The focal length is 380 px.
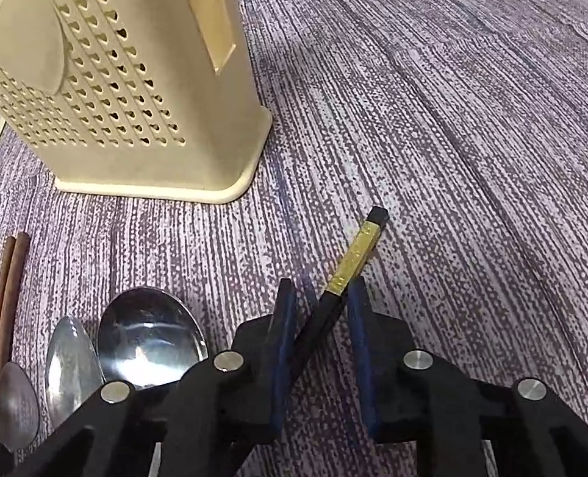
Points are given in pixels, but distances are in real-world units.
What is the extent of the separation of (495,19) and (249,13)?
0.195m

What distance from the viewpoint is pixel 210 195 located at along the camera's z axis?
0.534 feet

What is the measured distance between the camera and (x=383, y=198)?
14.9 centimetres

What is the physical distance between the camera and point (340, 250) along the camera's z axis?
14.2 cm

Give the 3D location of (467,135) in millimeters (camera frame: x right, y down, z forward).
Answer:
(82, -47, 158)

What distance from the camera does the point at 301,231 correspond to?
0.149 metres

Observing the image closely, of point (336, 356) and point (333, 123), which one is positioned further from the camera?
point (333, 123)

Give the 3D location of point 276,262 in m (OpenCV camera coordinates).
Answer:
(-0.007, 0.009, 0.144)

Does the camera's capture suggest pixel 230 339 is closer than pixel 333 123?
Yes

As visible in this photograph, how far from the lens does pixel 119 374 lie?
0.113 metres

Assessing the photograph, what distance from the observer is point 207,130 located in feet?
0.440

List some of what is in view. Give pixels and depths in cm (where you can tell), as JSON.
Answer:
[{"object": "purple woven tablecloth", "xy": [501, 141], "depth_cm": 15.3}, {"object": "gold band", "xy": [350, 270]}]

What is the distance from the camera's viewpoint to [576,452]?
47mm

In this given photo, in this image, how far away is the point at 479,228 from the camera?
0.437 feet

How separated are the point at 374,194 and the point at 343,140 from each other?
0.113 feet

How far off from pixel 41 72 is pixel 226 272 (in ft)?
0.358

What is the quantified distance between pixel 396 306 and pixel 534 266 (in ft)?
0.183

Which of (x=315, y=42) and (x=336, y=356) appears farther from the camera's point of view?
(x=315, y=42)
